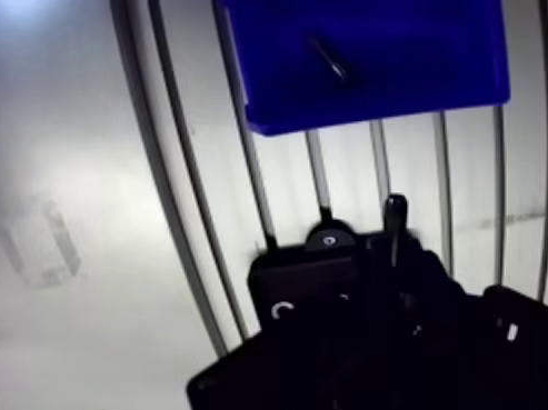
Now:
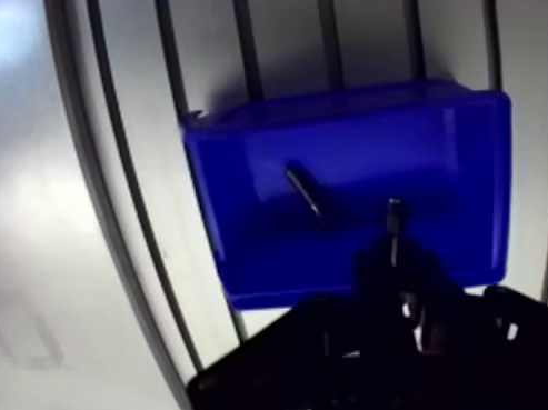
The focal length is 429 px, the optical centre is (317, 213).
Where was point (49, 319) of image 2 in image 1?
[68, 219]
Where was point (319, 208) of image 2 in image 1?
[338, 67]
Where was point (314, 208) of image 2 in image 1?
[333, 68]
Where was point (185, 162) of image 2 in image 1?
[215, 37]
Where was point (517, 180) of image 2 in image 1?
[508, 47]
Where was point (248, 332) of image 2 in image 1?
[270, 210]
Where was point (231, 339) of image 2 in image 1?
[253, 220]
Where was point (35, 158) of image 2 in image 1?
[72, 45]
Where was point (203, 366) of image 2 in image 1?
[224, 257]
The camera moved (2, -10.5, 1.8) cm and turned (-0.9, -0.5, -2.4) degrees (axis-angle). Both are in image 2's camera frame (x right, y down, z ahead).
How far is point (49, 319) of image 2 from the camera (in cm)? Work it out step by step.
Match in image 1: (68, 219)
Lens distortion: too large to triangulate
Depth by eye ≈ 32.4 cm
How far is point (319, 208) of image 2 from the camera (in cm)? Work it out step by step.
Match in image 1: (338, 67)
Lens distortion: too large to triangulate
Depth by eye ≈ 27.1 cm
